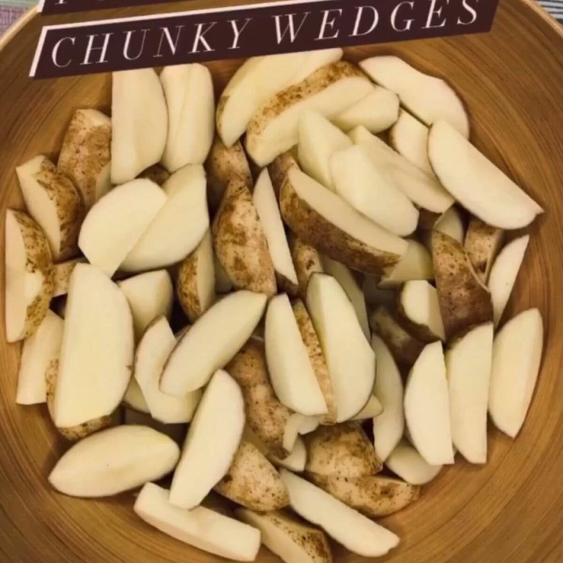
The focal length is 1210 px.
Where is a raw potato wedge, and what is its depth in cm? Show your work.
Location: (93, 349)
Edges: (84, 423), (100, 271)
Span in pixels = sqrt((100 - 84)**2 + (423 - 271)**2) = 153 px
Actual span ~ 9.0 cm
Depth = focal length * actual span / span in pixels = 1210 * 9.0 / 153 = 71.2 cm
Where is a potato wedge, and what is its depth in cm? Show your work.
Location: (26, 276)
Edges: (24, 213), (26, 336)
Span in pixels = sqrt((26 - 24)**2 + (336 - 213)**2) = 123 px
Actual span ~ 7.2 cm
Depth = focal length * actual span / span in pixels = 1210 * 7.2 / 123 = 70.8 cm
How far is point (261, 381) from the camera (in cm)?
72.0
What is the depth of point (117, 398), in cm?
71.5
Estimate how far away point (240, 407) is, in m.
0.711
